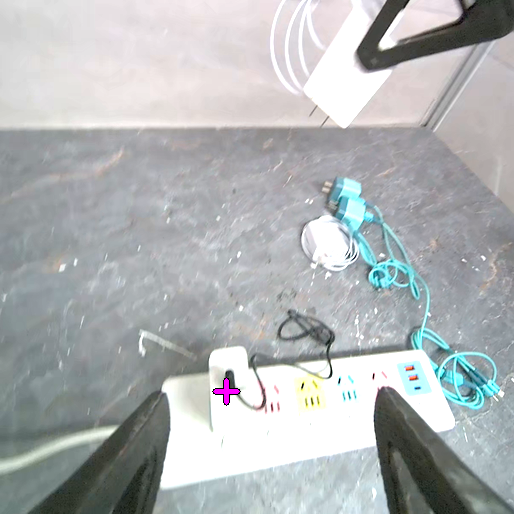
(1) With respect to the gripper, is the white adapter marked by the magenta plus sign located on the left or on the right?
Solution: left
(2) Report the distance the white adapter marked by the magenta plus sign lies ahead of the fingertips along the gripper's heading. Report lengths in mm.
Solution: 93mm
